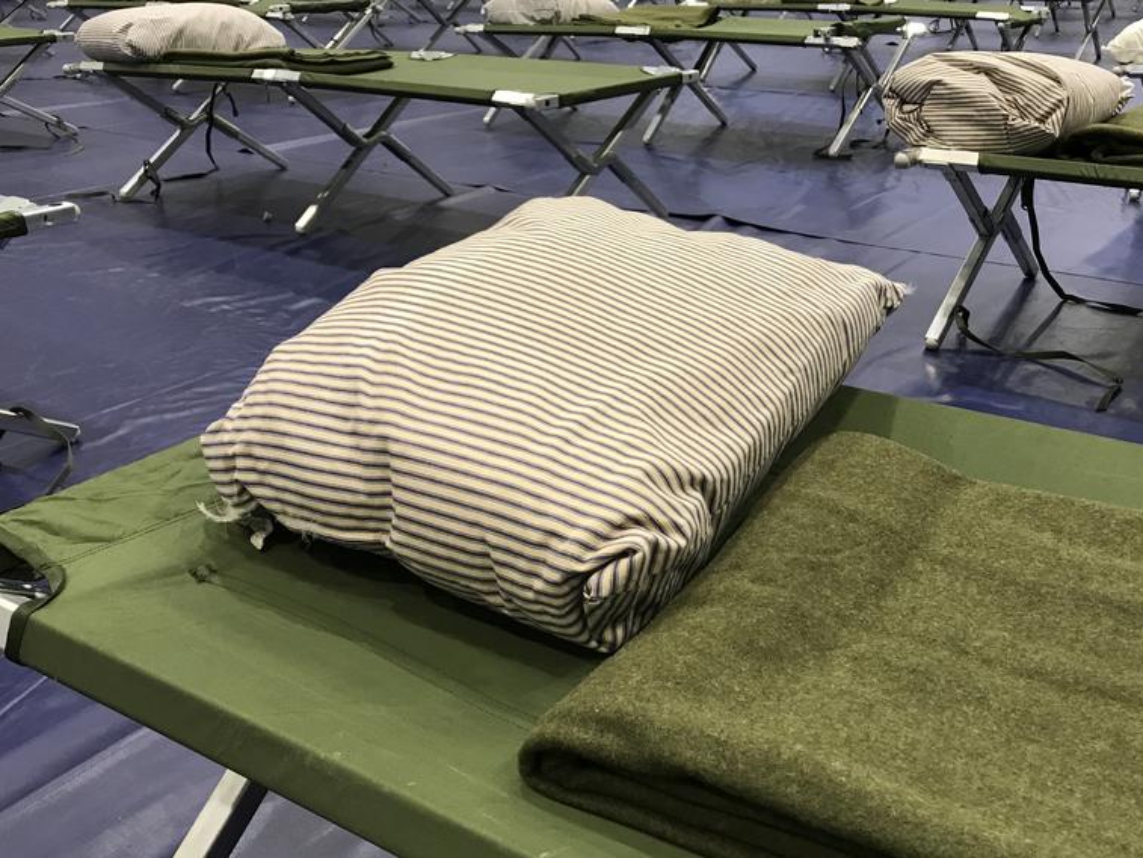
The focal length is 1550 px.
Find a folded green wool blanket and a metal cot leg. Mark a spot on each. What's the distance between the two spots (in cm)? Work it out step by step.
Folded green wool blanket: at (286, 61), depth ≈ 432.5 cm
Metal cot leg: at (181, 135), depth ≈ 493.6 cm
Offset across the image ≈ 49.7 cm
Depth offset = 493.6 - 432.5 = 61.1 cm
Distance = sqrt(offset across the image^2 + depth offset^2) = sqrt(49.7^2 + 61.1^2) = 78.8 cm
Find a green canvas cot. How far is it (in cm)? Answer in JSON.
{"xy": [405, 88], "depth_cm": 399.3}
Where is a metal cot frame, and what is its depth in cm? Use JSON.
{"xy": [387, 139], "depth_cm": 457.0}
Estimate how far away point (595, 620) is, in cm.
212.8
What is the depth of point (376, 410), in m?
2.19
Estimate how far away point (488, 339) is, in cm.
223.4
